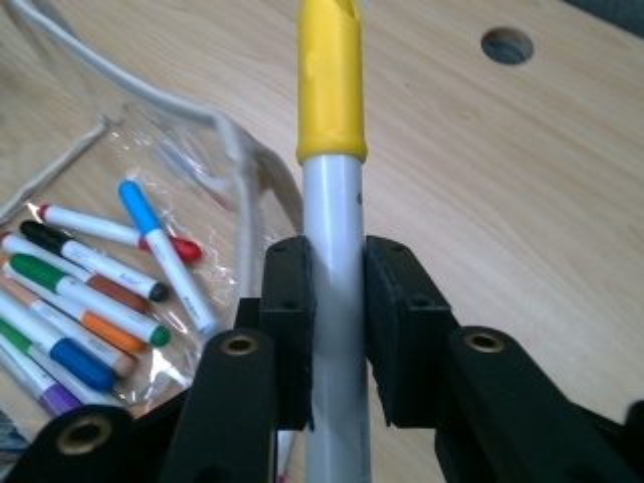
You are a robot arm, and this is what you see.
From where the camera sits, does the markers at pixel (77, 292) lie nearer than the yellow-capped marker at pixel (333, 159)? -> no
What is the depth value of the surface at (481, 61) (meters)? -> 0.418 m
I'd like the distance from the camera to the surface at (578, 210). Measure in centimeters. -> 35.9 cm
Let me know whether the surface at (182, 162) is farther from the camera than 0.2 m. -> yes
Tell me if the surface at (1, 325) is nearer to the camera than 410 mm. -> yes
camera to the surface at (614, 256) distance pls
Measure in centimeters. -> 34.4 cm
